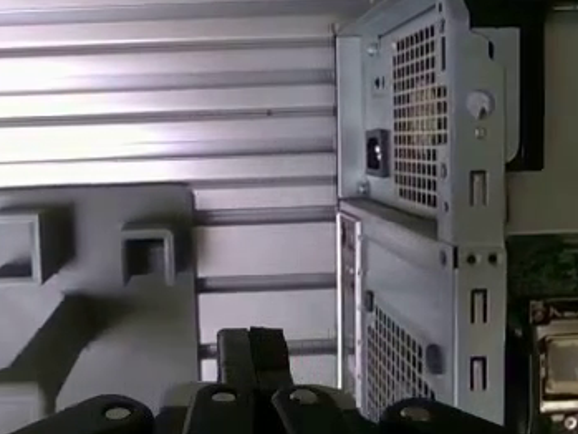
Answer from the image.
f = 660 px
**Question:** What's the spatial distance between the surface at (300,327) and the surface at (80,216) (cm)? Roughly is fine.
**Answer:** 14 cm

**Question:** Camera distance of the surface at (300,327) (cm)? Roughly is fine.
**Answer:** 39 cm

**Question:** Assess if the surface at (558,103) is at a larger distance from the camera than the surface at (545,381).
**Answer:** No

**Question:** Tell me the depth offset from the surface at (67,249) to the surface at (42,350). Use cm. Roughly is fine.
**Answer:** -9 cm

